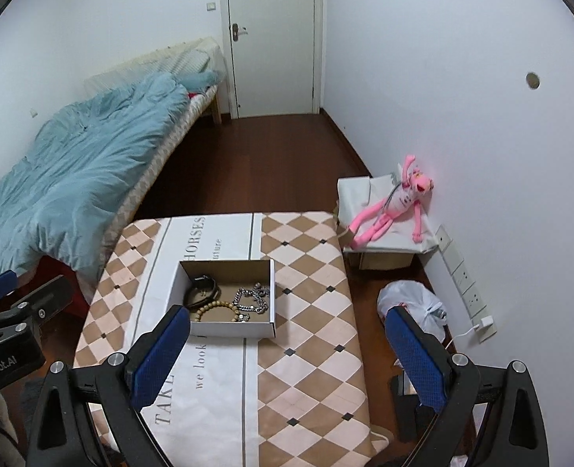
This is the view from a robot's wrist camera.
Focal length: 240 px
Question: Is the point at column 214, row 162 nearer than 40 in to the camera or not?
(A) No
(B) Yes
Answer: A

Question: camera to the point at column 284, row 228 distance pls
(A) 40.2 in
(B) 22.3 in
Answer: B

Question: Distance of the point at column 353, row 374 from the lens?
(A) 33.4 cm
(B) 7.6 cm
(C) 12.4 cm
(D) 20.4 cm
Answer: A

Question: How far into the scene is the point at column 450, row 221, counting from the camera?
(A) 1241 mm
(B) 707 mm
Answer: B

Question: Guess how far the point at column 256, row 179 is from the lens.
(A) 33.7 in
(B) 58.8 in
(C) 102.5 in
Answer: B

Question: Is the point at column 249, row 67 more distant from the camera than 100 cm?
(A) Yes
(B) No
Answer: A

